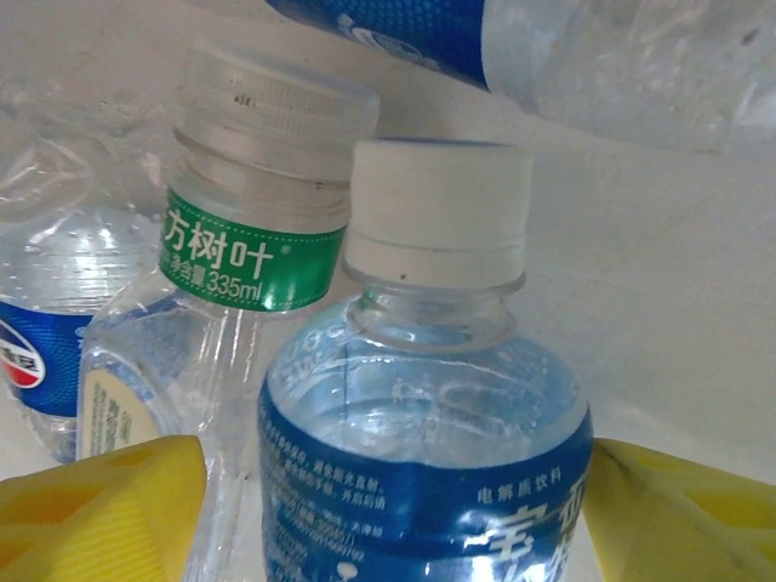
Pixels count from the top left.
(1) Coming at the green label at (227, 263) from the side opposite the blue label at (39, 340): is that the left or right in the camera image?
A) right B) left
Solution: A) right
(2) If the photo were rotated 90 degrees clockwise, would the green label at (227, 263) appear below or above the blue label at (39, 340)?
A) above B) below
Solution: B) below
